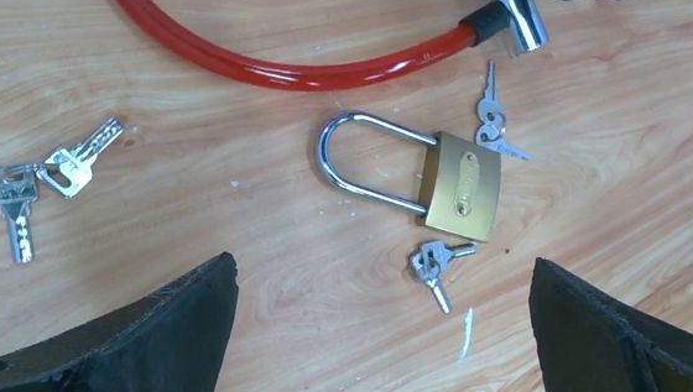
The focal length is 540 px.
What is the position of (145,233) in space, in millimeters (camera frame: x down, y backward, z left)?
(17, -252, 92)

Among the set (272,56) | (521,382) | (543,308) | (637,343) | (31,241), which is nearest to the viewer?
(637,343)

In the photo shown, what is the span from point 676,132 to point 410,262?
0.272 meters

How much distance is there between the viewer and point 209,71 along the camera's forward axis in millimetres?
268

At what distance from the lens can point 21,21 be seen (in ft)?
0.793

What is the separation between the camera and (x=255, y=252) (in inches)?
10.63

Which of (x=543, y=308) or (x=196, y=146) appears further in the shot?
(x=196, y=146)

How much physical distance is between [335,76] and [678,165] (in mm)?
310

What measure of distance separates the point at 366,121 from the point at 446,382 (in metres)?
0.157

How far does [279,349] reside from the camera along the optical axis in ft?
0.882

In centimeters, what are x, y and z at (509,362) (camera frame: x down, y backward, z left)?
(10.4, -32.4, -10.1)

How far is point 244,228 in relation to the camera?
0.885 ft

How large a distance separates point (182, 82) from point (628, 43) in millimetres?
335

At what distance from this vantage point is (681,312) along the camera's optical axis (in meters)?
0.394

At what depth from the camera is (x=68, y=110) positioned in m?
0.245

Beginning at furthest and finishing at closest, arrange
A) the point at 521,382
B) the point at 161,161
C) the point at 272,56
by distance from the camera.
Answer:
the point at 521,382 > the point at 272,56 > the point at 161,161

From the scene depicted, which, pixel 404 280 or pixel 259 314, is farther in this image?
pixel 404 280

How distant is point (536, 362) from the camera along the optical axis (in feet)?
1.088

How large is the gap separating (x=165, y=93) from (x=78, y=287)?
0.096 metres

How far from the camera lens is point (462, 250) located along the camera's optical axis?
316mm

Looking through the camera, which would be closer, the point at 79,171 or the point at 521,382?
the point at 79,171

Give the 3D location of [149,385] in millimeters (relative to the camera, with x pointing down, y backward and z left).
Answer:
(33, -95, 34)
